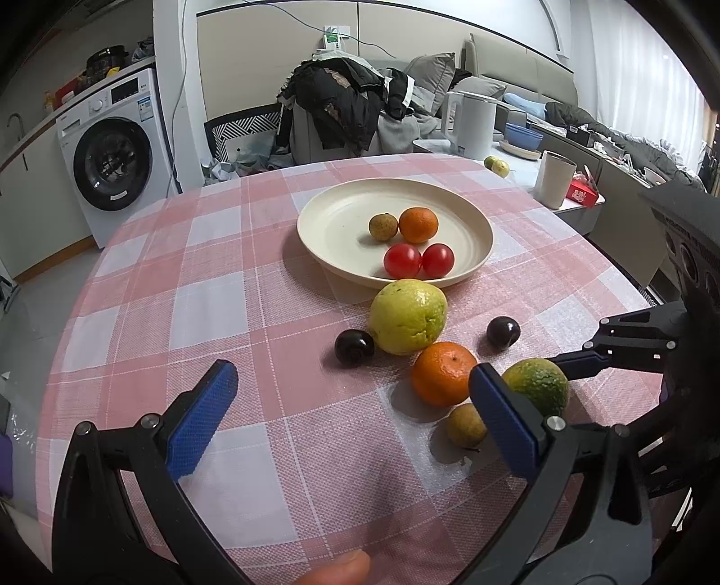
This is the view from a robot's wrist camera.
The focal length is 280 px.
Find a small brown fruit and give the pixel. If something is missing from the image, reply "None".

<384, 227>

